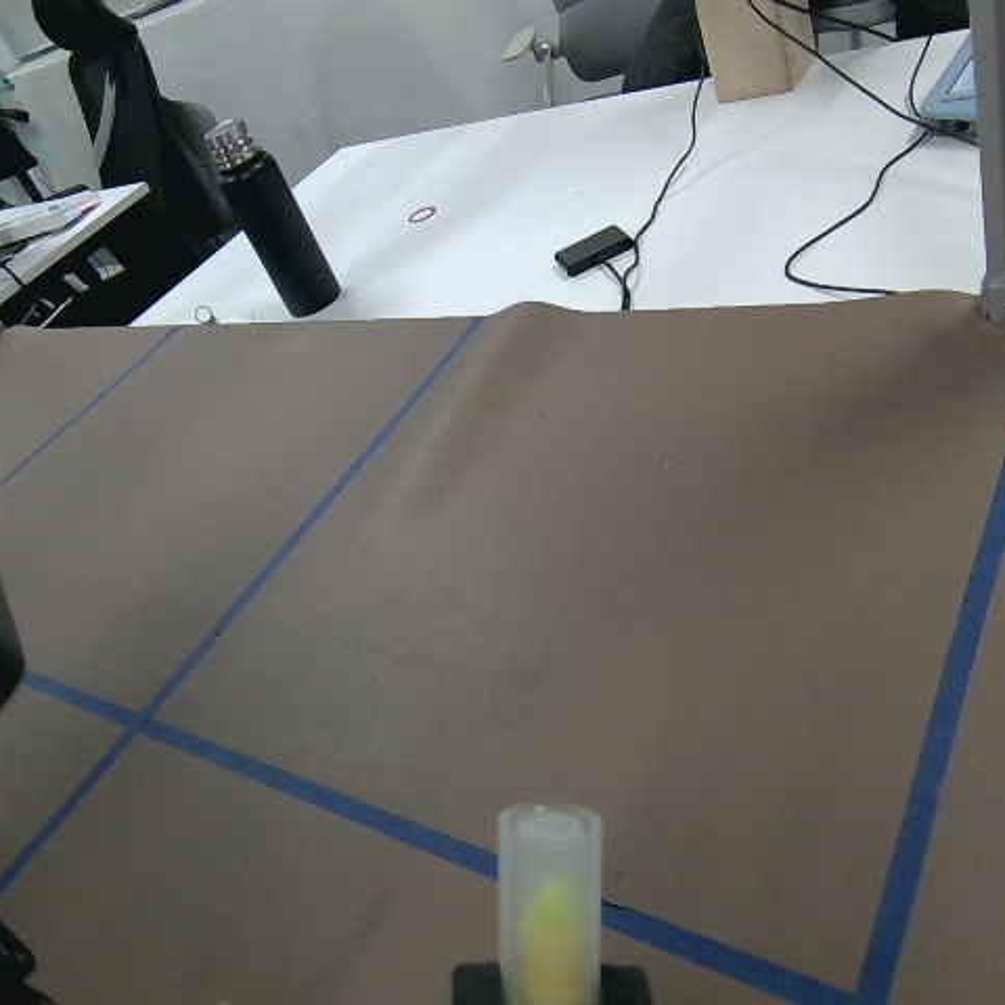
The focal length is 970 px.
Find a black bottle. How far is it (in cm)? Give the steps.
Position in the image: (260, 197)
Endpoints: (222, 124), (317, 309)
Span in pixels = √((317 - 222)² + (309 - 124)²) = 208 px
Physical span ≈ 22.8 cm
Depth = focal length × physical span / span in pixels = 970 × 22.8 / 208 = 106.3 cm
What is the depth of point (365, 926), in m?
0.400
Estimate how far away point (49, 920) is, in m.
0.468
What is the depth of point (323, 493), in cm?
66.2
